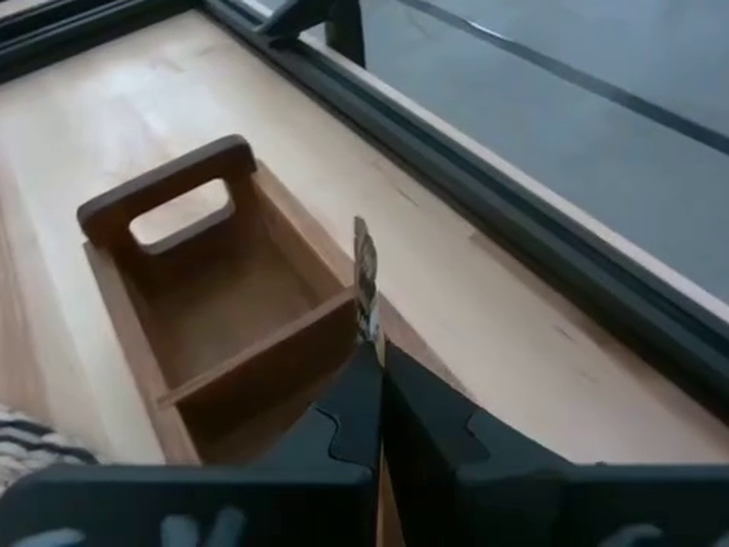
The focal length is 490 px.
Question: Kindly provide the distance between the spot at pixel (167,53) and the spot at pixel (501,149). Report lengths in centimetres. Answer in a sentence.
Answer: I get 133.0 cm.

Question: In the actual world, the spot at pixel (562,70) is how far from the spot at pixel (125,398), in centimetres? Tell me briefly.
Answer: Looks like 195.9 cm.

Question: Find the distance between the spot at pixel (562,70) and the camera. Report lengths in centimetres. Answer in a sentence.
Answer: The camera is 180.3 cm from the spot at pixel (562,70).

Question: Which one is closer to the lens, the spot at pixel (456,477) or the spot at pixel (167,53), in this image? Answer in a sentence.
Answer: The spot at pixel (456,477) is closest.

Question: the depth at the spot at pixel (125,398), in centimetres? Answer in a sentence.
Answer: I'd say 19.0 cm.

